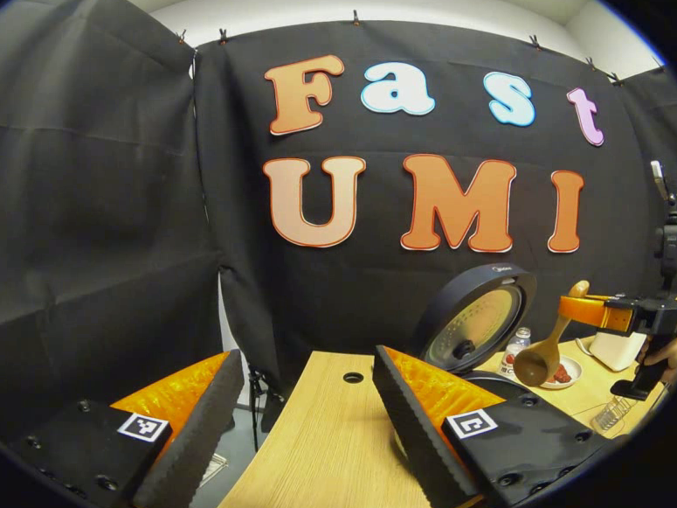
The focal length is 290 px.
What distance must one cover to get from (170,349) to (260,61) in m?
1.137

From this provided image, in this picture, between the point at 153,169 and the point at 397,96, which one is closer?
the point at 153,169

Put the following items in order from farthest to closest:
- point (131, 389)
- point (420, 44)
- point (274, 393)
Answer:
point (274, 393) → point (420, 44) → point (131, 389)

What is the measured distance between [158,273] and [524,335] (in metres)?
0.978

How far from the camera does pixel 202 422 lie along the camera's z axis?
0.257 feet

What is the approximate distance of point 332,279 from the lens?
907 mm

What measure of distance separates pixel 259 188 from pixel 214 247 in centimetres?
29.9

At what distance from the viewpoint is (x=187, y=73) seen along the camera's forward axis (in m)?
0.723

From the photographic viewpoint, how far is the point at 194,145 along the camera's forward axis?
823mm

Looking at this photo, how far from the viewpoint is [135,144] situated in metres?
0.533

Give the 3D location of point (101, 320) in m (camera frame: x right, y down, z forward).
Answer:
(-0.492, 0.176, 0.420)

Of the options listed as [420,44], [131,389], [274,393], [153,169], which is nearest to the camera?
[131,389]

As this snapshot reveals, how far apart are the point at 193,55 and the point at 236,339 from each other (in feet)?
4.407

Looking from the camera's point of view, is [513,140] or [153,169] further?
[513,140]

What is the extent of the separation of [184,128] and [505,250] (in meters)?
1.152

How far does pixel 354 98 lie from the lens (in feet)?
2.481

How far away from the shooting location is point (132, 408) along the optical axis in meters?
0.071

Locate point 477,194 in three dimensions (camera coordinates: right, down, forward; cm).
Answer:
(42.5, -19.2, 75.3)

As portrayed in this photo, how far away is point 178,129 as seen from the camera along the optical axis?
2.357ft

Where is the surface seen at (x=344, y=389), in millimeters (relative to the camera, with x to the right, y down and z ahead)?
(28, 418, 680)

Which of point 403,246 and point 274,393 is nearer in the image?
point 403,246

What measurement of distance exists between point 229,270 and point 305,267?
29.4 centimetres

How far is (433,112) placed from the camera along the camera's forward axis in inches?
28.73
